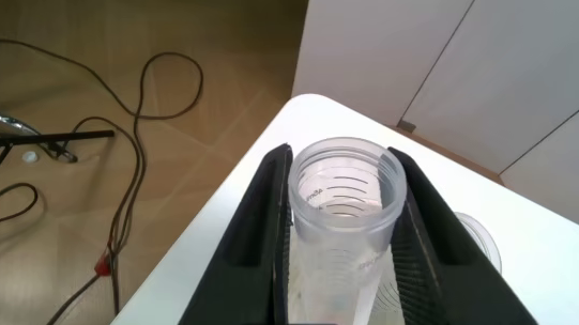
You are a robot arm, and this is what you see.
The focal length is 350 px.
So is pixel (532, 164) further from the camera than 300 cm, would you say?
no

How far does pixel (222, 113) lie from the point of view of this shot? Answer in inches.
about 48 in

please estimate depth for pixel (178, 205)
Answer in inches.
about 41 in

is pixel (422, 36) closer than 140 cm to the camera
yes

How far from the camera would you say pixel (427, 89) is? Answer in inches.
about 42 in

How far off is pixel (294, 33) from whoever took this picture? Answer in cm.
about 147 cm

